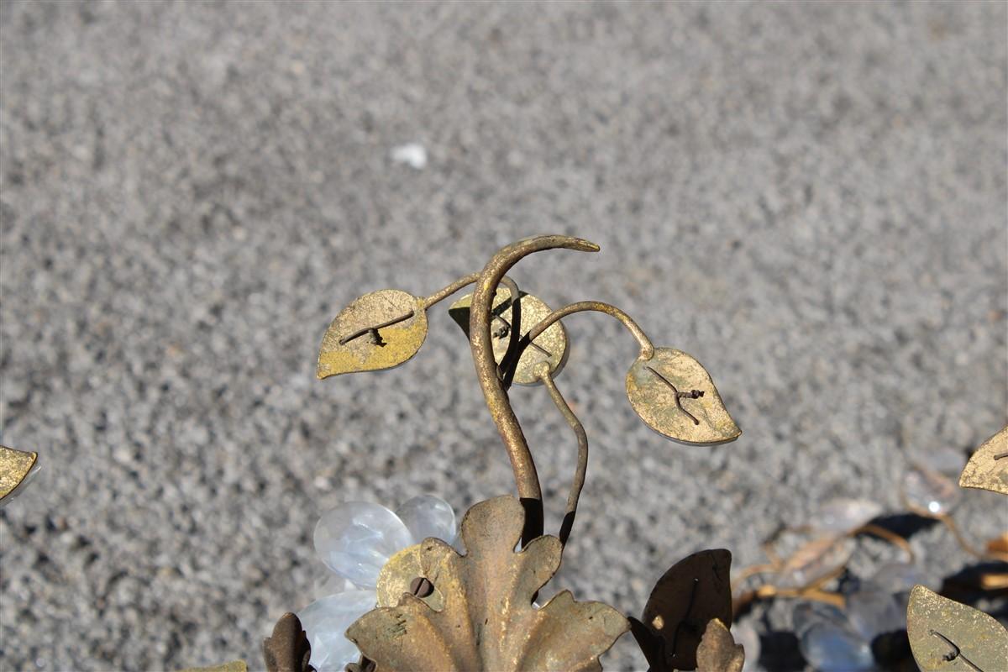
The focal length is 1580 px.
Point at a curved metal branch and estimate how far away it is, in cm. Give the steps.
Position in the image: (490, 369)
Edges: (508, 248), (523, 544)
Size in the image = sqrt((523 - 508)**2 + (544 - 248)**2) = 296 px
Physical size ~ 9.0 cm
Distance = focal length * physical size / size in the image = 1580 * 9.0 / 296 = 48.0 cm
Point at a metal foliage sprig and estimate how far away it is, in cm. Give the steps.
Position in the image: (501, 365)
Edges: (341, 312), (737, 426)
Size in the image = sqrt((737 - 341)**2 + (426 - 312)**2) = 412 px
Physical size ~ 12.7 cm
Distance = focal length * physical size / size in the image = 1580 * 12.7 / 412 = 48.7 cm
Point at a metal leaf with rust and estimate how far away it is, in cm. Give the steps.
Position in the image: (529, 319)
Edges: (464, 296), (564, 364)
Size in the image = sqrt((564 - 464)**2 + (364 - 296)**2) = 121 px
Physical size ~ 3.9 cm
Distance = focal length * physical size / size in the image = 1580 * 3.9 / 121 = 50.9 cm
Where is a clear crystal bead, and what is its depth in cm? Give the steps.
Position in the image: (359, 540)
Edges: (314, 546), (409, 534)
Size in the image = sqrt((409 - 314)**2 + (546 - 534)**2) = 96 px
Physical size ~ 3.2 cm
Distance = focal length * physical size / size in the image = 1580 * 3.2 / 96 = 52.7 cm
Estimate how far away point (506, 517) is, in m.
0.462
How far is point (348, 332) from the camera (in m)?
0.504
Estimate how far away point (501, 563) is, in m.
0.462
